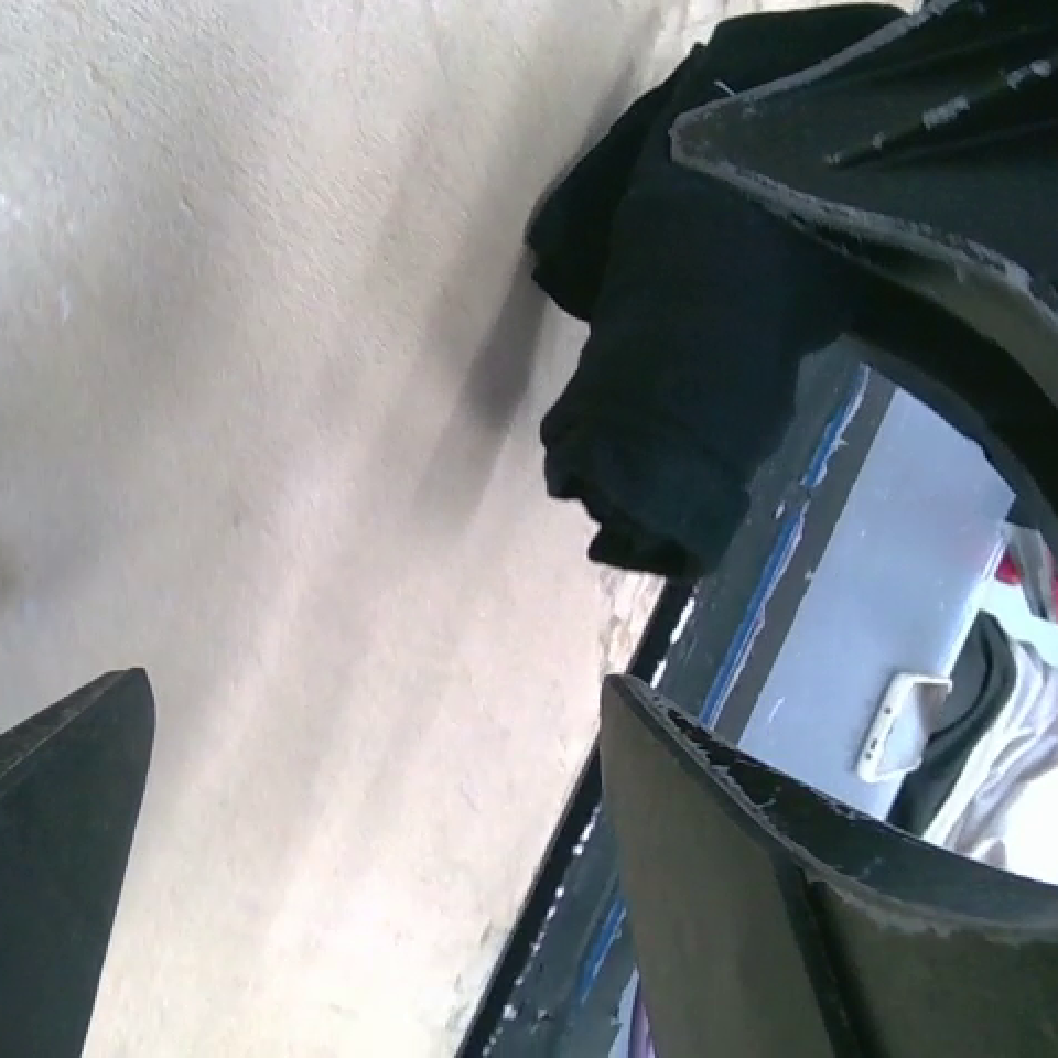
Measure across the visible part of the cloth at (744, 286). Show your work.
Physical span ≈ 7.3 cm
Edges: (537, 263), (859, 300)
Span in pixels = sqrt((859 - 537)^2 + (300 - 263)^2) = 324 px
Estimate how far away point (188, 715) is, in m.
0.20
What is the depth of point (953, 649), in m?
0.79
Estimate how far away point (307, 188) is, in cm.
17.7
